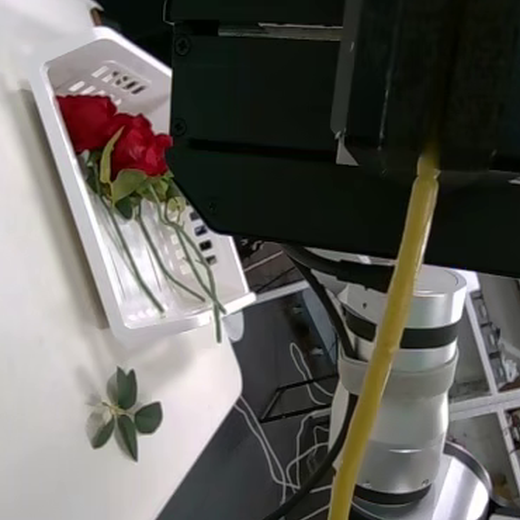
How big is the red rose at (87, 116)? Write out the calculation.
Actual size ~ 6.1 cm
Endpoints: (87, 96), (87, 149)
Size in the image = 149 - 96 = 53 px
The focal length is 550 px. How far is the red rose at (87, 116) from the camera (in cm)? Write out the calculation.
Distance = focal length * actual size / size in the image = 550 * 6.1 / 53 = 63.3 cm
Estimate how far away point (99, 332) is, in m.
0.660
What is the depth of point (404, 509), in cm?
33.6
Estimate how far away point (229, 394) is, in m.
0.973
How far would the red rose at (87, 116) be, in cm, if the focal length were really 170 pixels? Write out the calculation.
Distance = focal length * actual size / size in the image = 170 * 6.1 / 53 = 19.6 cm
